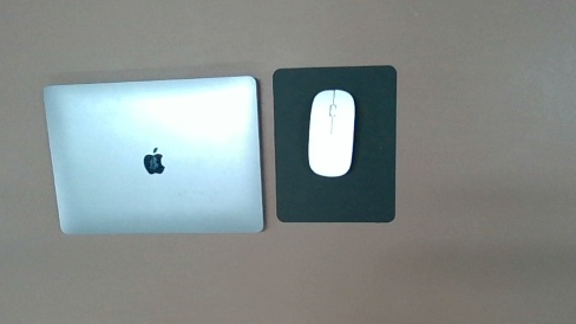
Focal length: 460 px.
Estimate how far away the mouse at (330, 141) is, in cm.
59.6
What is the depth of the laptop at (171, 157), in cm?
67.2
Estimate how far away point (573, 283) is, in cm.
62.5
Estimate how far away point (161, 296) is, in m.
0.677
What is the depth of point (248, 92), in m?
0.606
